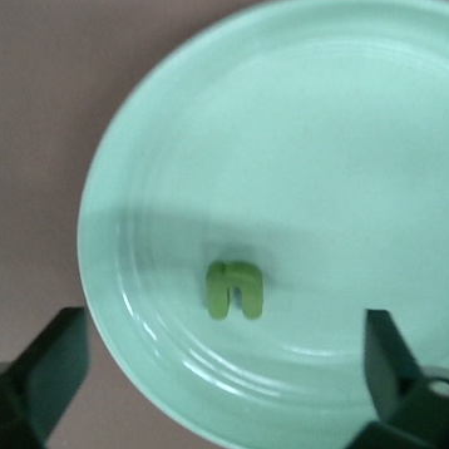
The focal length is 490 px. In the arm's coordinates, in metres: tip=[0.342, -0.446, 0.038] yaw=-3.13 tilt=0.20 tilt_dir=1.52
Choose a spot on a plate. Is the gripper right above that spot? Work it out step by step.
Plate: pixel (236, 289)
Going straight down, the gripper lands at: (231, 279)
Gap right in the image: about 0.002 m
Gap up in the image: about -0.009 m
Image right, in the arm's axes = (cos(yaw), sin(yaw)) = (cos(-3.13), sin(-3.13)) = (-1.000, -0.012)
Image up, in the arm's axes = (-sin(yaw), cos(yaw)) = (0.012, -1.000)
Move = gap right * image right + gap up * image up = 0.002 * (-1.000, -0.012) + (-0.009) * (0.012, -1.000) = (-0.002, 0.009) m
Goal = tip + move = (0.342, -0.446) + (-0.002, 0.009) = (0.340, -0.437) m
Length of the move = sqrt((-0.002)^2 + 0.009^2) = 0.009 m
Lined up (within 0.02 m)? 0.009 < 0.02, so yes
